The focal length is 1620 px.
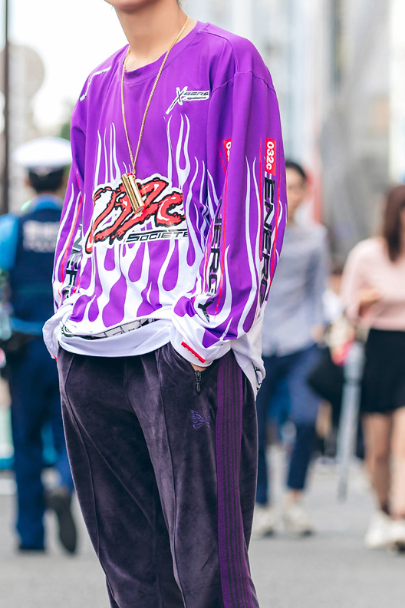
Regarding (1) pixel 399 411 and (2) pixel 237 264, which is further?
(1) pixel 399 411

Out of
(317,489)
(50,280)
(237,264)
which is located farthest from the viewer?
(317,489)

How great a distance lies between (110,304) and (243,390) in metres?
0.30

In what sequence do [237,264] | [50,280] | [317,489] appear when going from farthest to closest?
[317,489], [50,280], [237,264]

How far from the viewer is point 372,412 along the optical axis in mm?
8115

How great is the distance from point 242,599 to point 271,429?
1327 cm

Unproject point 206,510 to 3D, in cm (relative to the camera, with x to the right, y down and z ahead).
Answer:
(1, 38, 301)

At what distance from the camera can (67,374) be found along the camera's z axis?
10.3 feet

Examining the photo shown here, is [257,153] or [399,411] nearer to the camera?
[257,153]

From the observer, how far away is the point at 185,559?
3025mm

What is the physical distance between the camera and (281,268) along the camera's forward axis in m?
8.70

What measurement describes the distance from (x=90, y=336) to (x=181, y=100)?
472 millimetres

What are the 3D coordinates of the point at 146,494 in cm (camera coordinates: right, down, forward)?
(-11, 37, 318)

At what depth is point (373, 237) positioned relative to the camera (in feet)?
28.3

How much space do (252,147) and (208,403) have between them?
48 cm

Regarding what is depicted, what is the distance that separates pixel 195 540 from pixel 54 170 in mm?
4978

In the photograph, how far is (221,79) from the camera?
300cm

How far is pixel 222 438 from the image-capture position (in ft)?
9.94

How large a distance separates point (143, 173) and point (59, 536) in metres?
5.10

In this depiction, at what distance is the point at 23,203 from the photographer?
14088 mm

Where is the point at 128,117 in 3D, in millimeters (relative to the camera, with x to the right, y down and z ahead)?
(-141, -353, 3097)

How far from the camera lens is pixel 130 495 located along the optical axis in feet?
10.4

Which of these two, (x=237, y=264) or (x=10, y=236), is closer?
(x=237, y=264)
